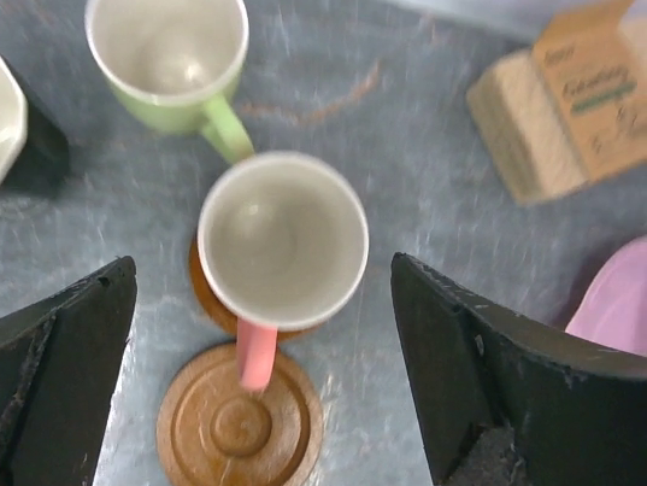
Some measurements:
Query: distance from fingertips to the pale green mug near (166, 17)? Tell me briefly.
Result: 20.2 centimetres in a straight line.
